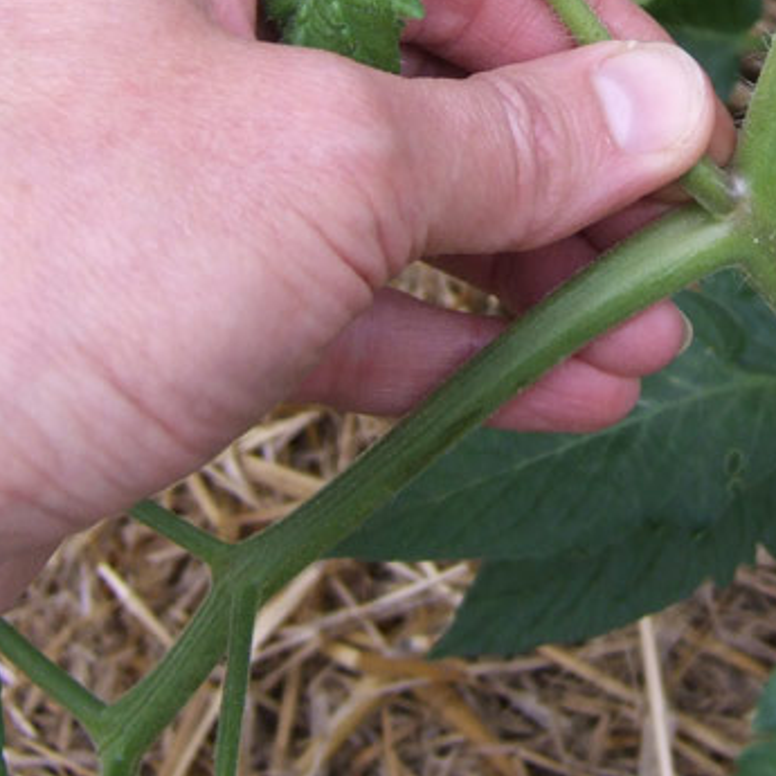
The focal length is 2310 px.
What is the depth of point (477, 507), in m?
0.349
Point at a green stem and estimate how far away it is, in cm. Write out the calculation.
Pixel: (426, 446)
Edges: (93, 732), (707, 214)
Apparent span = sqrt((707 - 93)**2 + (732 - 214)**2) = 803 px
Actual span ~ 10.3 cm
Distance = focal length * actual span / apparent span = 2310 * 10.3 / 803 = 29.6 cm
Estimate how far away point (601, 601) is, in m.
0.367
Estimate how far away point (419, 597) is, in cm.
44.4
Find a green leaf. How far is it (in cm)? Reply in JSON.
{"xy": [617, 500], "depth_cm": 35.2}
